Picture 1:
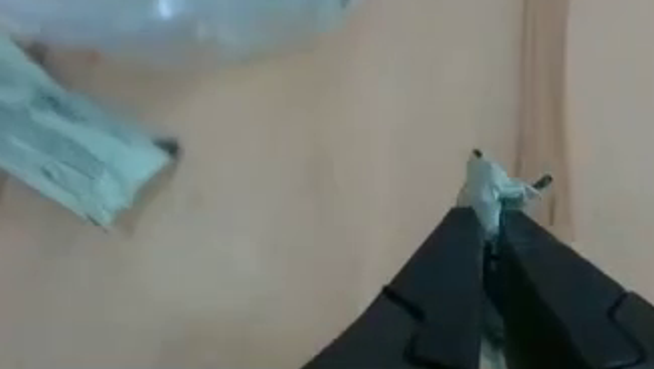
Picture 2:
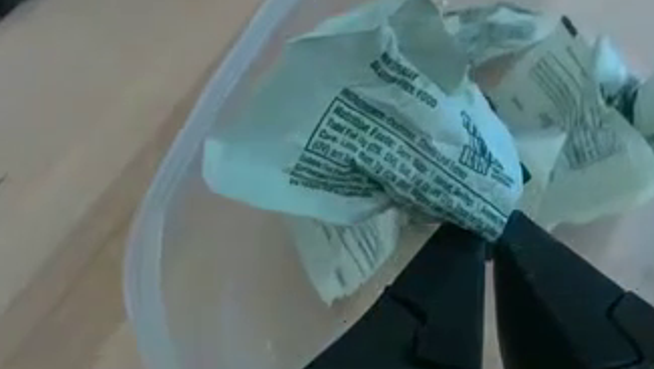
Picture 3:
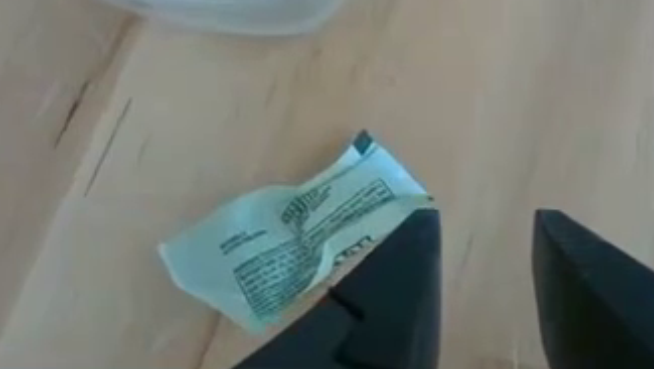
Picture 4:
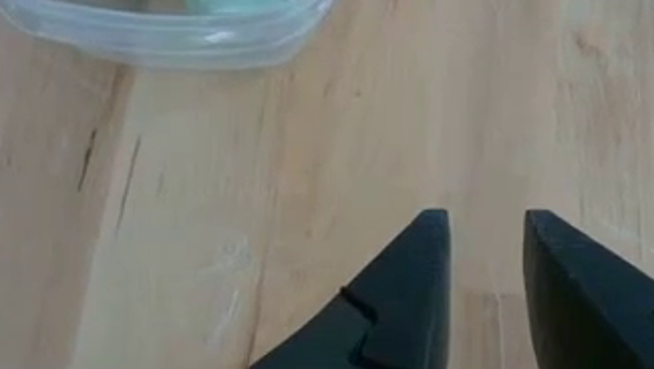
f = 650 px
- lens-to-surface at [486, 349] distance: 19.0 cm
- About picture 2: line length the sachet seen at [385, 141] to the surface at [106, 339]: 9.2 cm
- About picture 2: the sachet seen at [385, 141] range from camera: 10.6 cm
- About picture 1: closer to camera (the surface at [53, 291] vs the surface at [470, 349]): the surface at [470, 349]
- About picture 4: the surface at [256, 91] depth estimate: 20.6 cm
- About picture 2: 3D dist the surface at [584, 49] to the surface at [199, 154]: 10.4 cm
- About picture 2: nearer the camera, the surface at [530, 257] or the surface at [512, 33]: the surface at [530, 257]
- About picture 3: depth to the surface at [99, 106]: 17.6 cm
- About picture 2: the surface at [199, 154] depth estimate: 18.1 cm
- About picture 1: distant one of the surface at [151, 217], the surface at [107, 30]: the surface at [151, 217]
